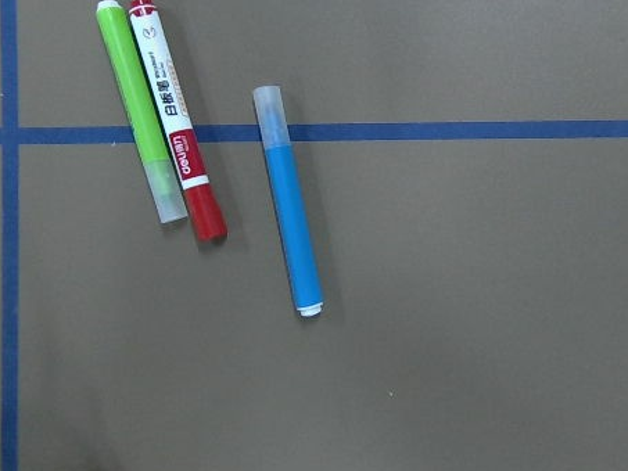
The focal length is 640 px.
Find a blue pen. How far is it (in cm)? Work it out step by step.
Pixel: (266, 97)
Endpoints: (264, 86), (311, 315)
Size in pixels = √((311 - 264)² + (315 - 86)²) = 234 px
Real size ≈ 13.3 cm
Depth = focal length · real size / size in pixels = 640 · 13.3 / 234 = 36.4 cm
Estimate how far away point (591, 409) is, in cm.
37.0
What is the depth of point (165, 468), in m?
0.38
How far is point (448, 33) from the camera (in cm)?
37.3
